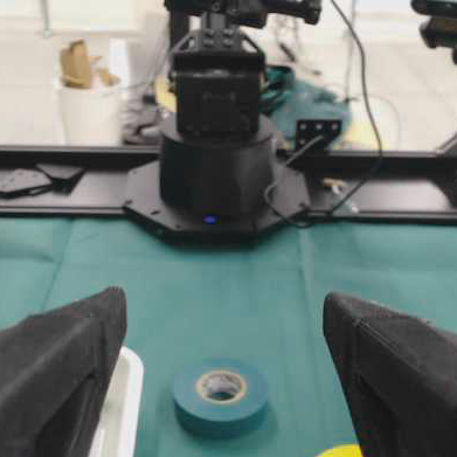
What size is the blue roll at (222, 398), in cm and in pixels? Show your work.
True span ≈ 6.7 cm
Edges: (174, 398), (267, 398)
Span in the image = 267 − 174 = 93 px
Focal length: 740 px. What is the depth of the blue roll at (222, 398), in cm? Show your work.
Depth = focal length × true span ÷ span in the image = 740 × 6.7 ÷ 93 = 53.3 cm
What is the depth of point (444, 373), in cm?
10.7
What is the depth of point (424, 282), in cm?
73.2
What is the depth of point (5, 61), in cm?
366.2
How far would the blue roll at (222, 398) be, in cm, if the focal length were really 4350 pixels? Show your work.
Depth = focal length × true span ÷ span in the image = 4350 × 6.7 ÷ 93 = 313.4 cm
